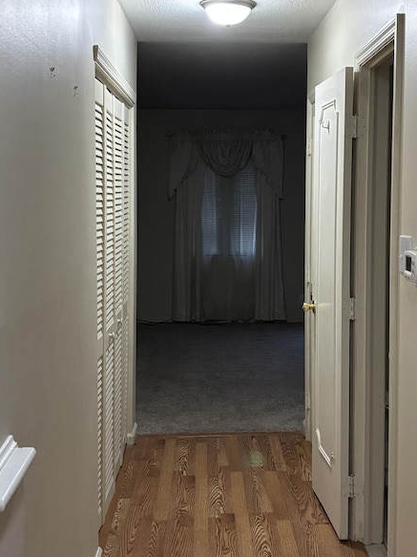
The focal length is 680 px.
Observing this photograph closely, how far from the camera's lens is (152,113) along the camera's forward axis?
26.2 feet

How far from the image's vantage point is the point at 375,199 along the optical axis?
2.95 metres

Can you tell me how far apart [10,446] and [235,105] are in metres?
6.55

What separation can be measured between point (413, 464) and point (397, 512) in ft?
0.92

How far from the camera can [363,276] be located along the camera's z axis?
9.86ft

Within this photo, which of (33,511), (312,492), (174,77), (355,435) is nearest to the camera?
(33,511)

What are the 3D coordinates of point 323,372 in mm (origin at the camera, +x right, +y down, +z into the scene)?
(586, 472, 3455)

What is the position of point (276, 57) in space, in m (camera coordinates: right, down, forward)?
(0.48, -1.56, 4.70)

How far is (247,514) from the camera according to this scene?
340cm

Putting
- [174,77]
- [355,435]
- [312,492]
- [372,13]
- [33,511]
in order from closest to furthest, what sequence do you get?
[33,511], [372,13], [355,435], [312,492], [174,77]

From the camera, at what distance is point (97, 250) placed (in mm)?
2967

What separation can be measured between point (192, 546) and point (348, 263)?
1435 millimetres

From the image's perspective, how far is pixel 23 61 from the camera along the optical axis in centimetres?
155

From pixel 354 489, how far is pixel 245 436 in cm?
146

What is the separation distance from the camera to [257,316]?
26.7ft

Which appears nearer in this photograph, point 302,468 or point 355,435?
point 355,435

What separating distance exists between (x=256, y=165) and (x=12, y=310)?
6681 millimetres

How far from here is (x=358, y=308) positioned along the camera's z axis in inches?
119

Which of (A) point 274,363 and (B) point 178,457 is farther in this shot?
(A) point 274,363

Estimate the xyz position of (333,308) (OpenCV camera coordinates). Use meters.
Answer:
(0.59, 0.14, 3.17)

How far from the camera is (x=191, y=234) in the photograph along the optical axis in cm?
808

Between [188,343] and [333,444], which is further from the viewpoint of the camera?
[188,343]

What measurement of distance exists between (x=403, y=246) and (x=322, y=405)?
153cm
